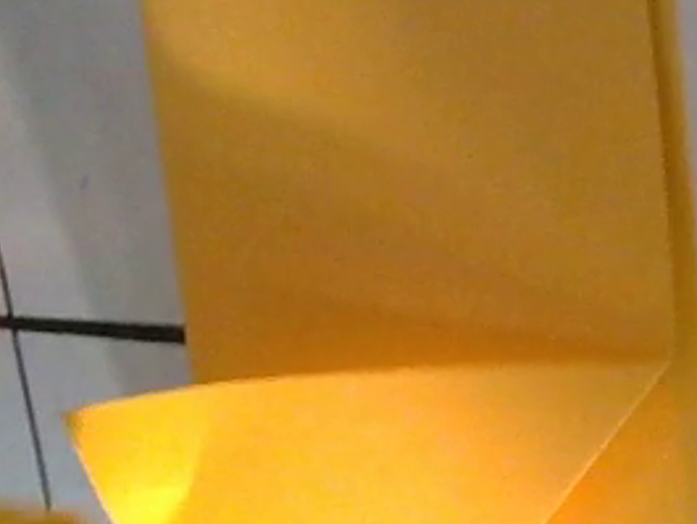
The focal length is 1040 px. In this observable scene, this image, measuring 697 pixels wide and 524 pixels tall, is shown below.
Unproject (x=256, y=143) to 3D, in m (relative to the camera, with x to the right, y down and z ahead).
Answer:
(-0.014, -0.019, 0.167)

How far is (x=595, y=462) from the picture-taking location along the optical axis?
4.85 inches

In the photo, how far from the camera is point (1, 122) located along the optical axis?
248 millimetres

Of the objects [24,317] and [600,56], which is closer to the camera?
[600,56]

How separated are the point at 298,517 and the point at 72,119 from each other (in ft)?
0.347

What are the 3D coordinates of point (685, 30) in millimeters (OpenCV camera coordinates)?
(34, -23, 104)

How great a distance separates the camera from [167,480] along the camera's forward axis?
0.160 meters

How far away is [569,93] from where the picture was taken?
4.60 inches

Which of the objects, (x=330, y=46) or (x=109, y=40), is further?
(x=109, y=40)

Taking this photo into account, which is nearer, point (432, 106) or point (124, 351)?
point (432, 106)

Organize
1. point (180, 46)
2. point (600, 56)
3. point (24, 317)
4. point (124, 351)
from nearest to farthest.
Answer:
point (600, 56) → point (180, 46) → point (124, 351) → point (24, 317)

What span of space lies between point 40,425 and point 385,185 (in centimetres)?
15.7

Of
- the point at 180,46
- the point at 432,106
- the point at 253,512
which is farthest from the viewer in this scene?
the point at 180,46

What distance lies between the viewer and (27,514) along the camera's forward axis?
145 millimetres

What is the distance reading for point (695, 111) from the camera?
105mm

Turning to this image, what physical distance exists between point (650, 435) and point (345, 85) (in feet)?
0.211

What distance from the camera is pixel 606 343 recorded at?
11.9 centimetres

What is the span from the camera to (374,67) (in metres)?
0.142

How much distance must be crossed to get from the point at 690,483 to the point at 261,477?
0.216 ft

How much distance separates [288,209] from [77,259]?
82 mm

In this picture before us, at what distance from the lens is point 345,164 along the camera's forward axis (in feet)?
0.494

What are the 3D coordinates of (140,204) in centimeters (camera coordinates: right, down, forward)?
(-4.0, -1.1, 20.2)
